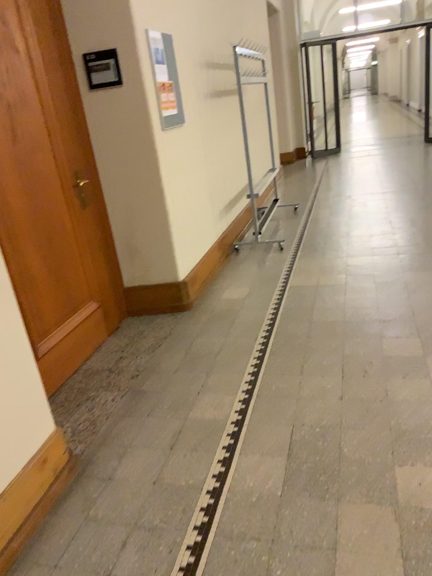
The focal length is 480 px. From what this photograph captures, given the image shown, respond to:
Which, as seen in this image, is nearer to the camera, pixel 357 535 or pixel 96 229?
pixel 357 535

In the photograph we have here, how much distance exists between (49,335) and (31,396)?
2.77ft

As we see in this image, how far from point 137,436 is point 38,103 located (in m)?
1.80

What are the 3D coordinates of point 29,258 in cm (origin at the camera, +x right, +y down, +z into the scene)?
(-96, -12, 248)

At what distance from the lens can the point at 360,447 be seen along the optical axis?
6.29 feet

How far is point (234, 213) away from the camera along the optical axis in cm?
484

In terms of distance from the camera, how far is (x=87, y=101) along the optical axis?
3.02 m

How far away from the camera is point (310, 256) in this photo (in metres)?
4.16

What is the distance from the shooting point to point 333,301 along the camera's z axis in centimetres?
325

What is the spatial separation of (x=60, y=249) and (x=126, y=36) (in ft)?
4.36

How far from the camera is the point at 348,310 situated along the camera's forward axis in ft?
10.1

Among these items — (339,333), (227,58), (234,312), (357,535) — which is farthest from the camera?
(227,58)

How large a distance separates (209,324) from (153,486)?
4.66 feet

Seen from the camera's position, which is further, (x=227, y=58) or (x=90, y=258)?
(x=227, y=58)

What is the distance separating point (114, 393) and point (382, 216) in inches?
140

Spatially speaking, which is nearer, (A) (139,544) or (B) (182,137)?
(A) (139,544)

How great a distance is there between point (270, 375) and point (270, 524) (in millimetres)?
945

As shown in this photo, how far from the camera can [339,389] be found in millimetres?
2309

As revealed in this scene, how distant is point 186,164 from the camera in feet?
11.9

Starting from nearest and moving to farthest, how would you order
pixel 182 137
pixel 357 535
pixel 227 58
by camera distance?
1. pixel 357 535
2. pixel 182 137
3. pixel 227 58

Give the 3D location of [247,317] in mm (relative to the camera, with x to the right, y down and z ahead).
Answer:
(217, 238, 3205)

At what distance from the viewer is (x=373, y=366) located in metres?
2.45

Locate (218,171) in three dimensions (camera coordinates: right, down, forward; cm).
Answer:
(3, -103, 445)
